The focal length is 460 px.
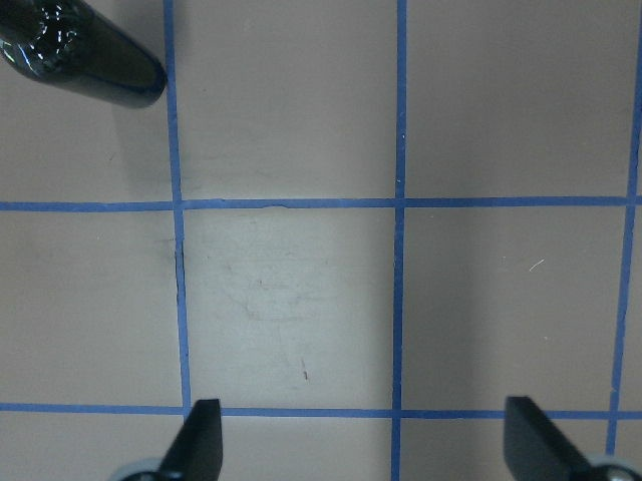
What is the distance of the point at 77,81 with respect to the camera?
0.354m

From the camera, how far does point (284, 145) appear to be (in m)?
0.491

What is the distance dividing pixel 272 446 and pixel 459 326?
0.255 meters

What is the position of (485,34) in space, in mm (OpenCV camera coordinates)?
(161, -207, 468)

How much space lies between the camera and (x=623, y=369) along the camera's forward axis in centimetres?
50.5

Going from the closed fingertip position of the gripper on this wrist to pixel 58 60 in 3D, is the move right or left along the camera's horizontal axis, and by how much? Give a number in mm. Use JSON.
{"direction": "left", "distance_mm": 203}

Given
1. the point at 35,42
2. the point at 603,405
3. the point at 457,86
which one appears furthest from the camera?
the point at 603,405

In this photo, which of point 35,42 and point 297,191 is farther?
point 297,191

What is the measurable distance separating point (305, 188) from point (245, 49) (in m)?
0.156

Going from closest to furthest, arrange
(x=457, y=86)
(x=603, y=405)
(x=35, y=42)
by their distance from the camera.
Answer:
(x=35, y=42) < (x=457, y=86) < (x=603, y=405)

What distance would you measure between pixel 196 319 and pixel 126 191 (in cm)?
15.9

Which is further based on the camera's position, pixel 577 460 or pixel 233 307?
pixel 233 307

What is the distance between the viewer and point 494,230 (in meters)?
0.493

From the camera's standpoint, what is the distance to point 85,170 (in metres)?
0.503

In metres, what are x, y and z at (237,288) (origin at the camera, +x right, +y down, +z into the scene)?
(-0.097, 0.054, 0.513)

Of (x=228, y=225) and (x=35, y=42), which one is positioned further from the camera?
(x=228, y=225)

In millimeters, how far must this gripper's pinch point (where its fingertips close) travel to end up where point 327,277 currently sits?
347

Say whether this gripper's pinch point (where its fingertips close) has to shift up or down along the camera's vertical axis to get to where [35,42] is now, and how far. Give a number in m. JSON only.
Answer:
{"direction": "up", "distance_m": 0.194}

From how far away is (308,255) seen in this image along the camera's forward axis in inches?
19.87

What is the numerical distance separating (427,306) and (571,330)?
0.515 feet

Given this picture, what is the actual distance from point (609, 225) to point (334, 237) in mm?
289

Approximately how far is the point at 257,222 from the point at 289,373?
0.568 ft

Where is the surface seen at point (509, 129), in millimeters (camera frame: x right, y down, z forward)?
(190, -114, 479)

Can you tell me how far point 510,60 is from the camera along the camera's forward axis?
470mm

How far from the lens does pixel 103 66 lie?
0.369 m

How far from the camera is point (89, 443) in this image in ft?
1.785

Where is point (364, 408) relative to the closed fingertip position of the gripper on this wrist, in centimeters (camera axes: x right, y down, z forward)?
(3.2, 13.2, 36.4)
